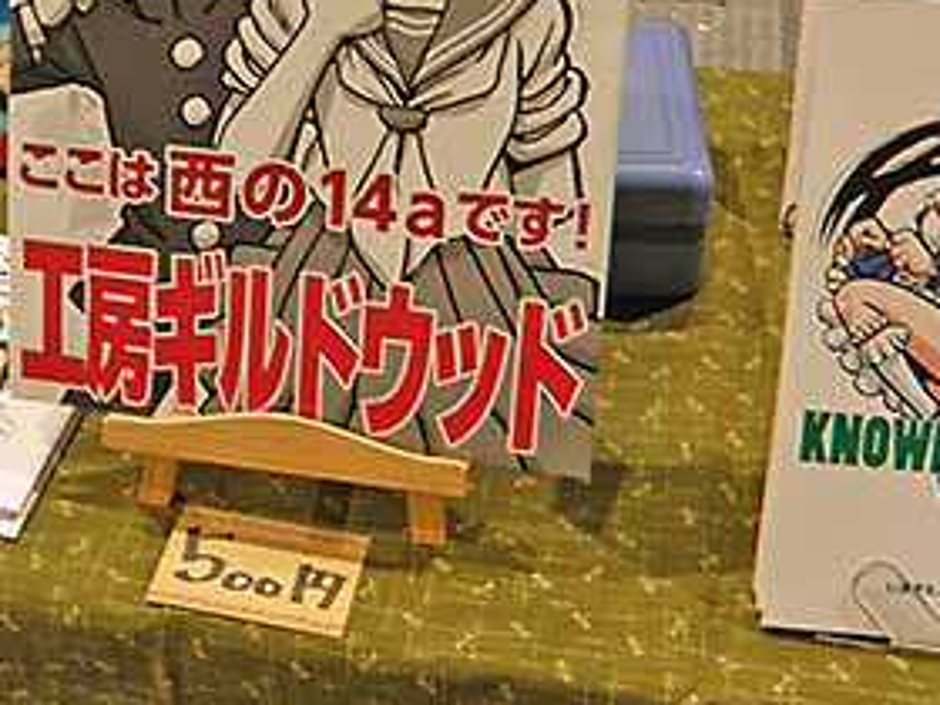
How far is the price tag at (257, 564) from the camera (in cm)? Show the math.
Opposite edges: (159, 553), (358, 591)
Actual size ≈ 8.9 cm
Size in pixels = sqrt((358 - 159)^2 + (591 - 553)^2) = 203 px
Focal length ≈ 1610 px
Depth = focal length * actual size / size in pixels = 1610 * 8.9 / 203 = 70.6 cm
